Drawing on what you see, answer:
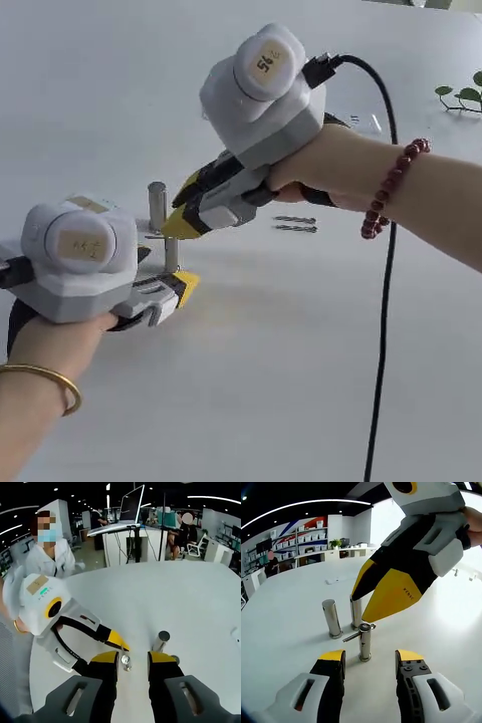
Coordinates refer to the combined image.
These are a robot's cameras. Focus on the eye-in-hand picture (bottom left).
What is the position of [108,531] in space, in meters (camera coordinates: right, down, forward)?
(-0.064, -0.338, 0.426)

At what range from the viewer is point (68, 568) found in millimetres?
762

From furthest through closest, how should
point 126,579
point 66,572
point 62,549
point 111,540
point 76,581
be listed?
point 111,540 > point 66,572 > point 62,549 > point 76,581 > point 126,579

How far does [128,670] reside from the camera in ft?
0.559

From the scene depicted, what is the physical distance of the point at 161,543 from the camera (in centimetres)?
148.2

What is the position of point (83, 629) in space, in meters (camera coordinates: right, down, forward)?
(-0.057, 0.041, 0.153)

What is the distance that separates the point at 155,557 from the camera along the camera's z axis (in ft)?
6.148

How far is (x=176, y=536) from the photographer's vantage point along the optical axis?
5.228 feet

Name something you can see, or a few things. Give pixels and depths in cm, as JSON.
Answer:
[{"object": "pinned pin", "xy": [125, 662], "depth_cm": 12.8}]

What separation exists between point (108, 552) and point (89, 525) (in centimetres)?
266.1

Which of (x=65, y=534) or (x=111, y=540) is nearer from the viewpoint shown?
(x=111, y=540)

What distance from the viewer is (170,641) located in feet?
0.662

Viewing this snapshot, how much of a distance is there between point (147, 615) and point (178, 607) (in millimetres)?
96

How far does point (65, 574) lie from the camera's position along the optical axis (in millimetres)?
770

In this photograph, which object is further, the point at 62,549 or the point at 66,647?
the point at 62,549

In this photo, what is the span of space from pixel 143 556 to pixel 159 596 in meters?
1.958

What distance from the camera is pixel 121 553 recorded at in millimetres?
1783

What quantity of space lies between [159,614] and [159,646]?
0.111m
